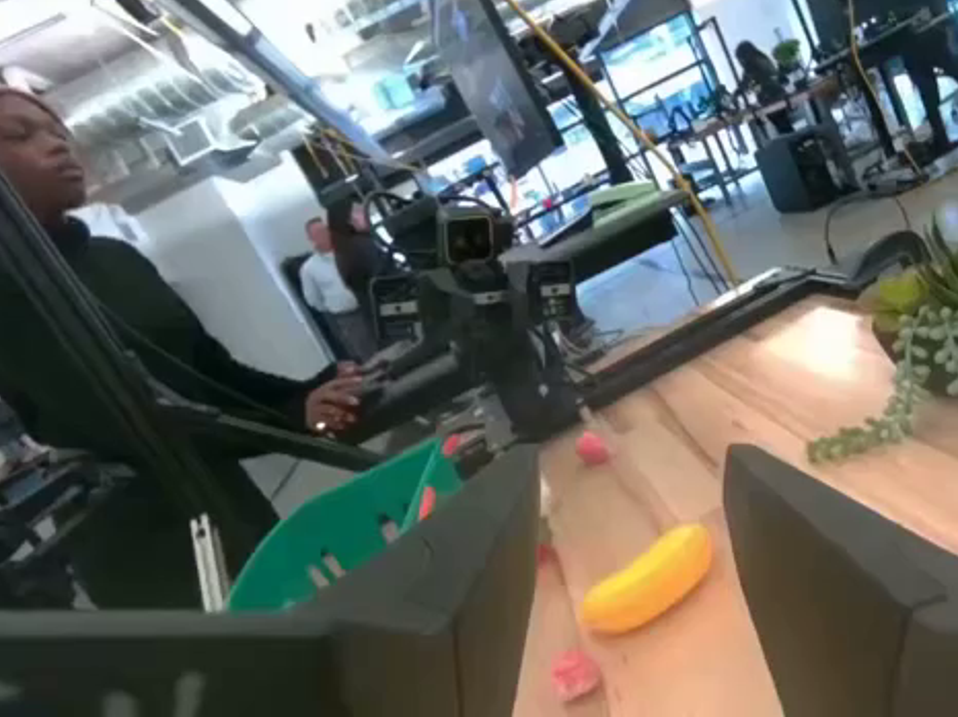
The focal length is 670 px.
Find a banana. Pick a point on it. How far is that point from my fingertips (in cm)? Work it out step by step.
Where the fingertips would meet: at (643, 464), depth ≈ 10.9 cm
Banana: at (644, 578), depth ≈ 39.1 cm
Ahead = object depth − fingertip depth = 39.1 − 10.9 = 28.2 cm
Right of the fingertips ≈ 2.8 cm
Down from the fingertips ≈ 11.5 cm
Straight-line distance = √(ahead² + right² + down²) = √(28.2² + 2.8² + 11.5²) = 30.6 cm
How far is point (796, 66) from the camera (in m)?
4.13
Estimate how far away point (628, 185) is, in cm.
116.1
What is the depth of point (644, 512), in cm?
51.7
